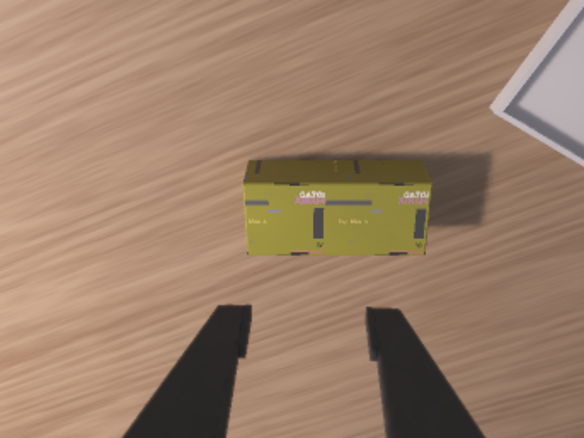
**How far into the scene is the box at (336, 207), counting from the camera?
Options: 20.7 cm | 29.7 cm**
29.7 cm

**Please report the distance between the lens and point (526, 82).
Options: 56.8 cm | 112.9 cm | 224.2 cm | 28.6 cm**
28.6 cm

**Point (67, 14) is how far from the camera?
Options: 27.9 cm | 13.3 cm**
27.9 cm

